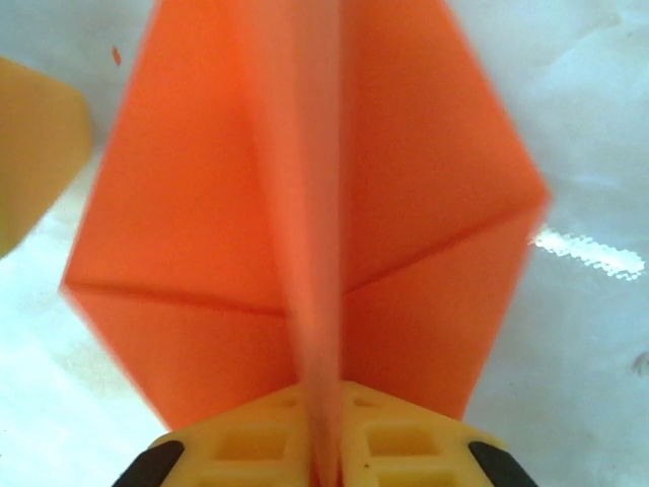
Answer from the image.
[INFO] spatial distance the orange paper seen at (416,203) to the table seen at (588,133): 3.5 cm
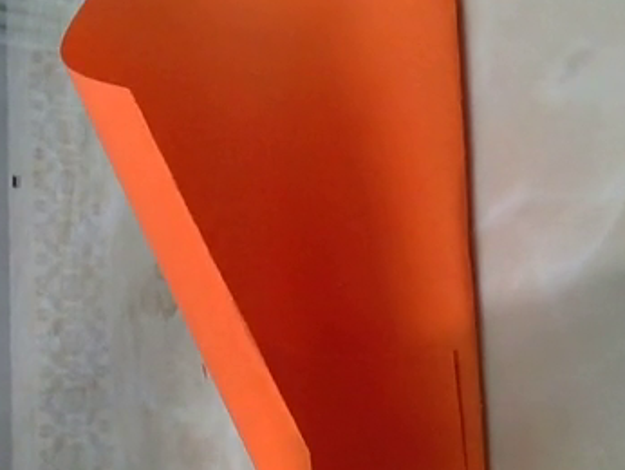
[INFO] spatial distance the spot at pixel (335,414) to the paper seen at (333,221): 2.6 cm
